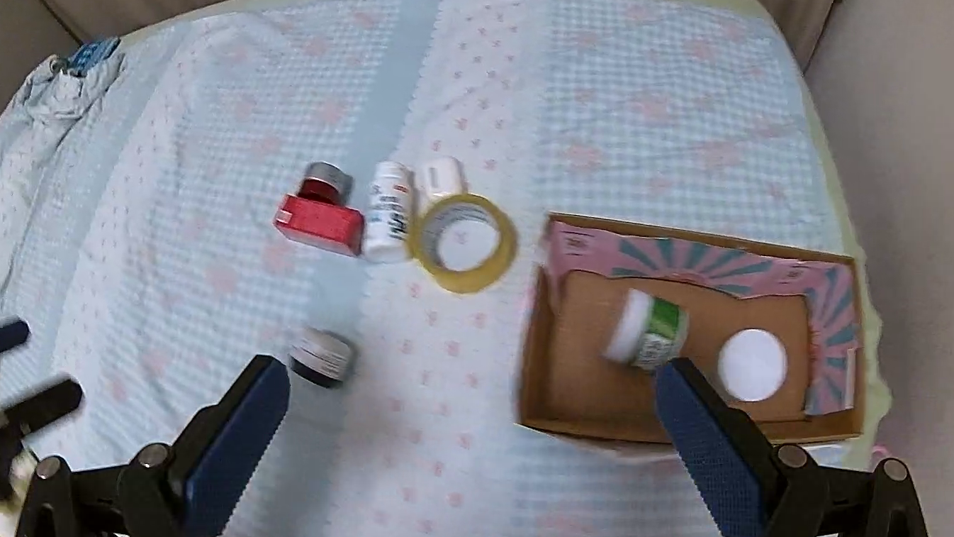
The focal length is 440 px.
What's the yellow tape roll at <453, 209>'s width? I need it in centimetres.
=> approx. 9.3 centimetres
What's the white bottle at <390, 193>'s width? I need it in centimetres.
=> approx. 4.7 centimetres
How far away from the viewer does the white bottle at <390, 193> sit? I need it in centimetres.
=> approx. 45.2 centimetres
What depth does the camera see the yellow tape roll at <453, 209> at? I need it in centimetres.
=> approx. 45.5 centimetres
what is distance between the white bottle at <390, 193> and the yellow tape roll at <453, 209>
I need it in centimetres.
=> approx. 6.9 centimetres
